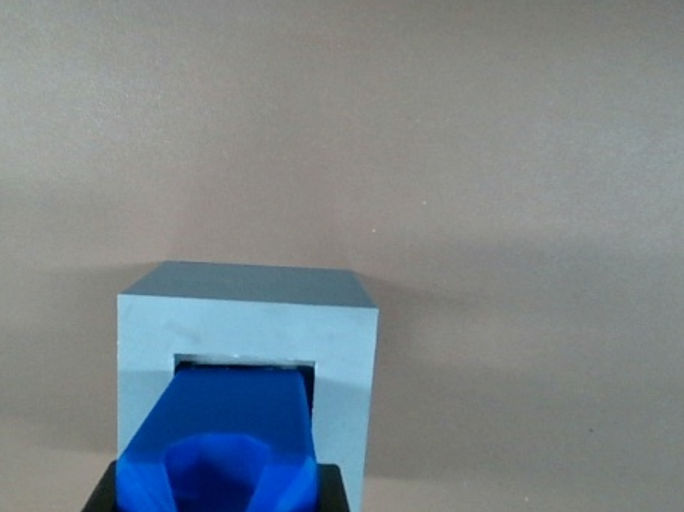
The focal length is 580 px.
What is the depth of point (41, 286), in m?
0.28
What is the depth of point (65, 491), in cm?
29.8
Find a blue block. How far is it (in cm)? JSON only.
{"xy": [217, 469], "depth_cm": 14.3}
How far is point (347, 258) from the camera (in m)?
0.27
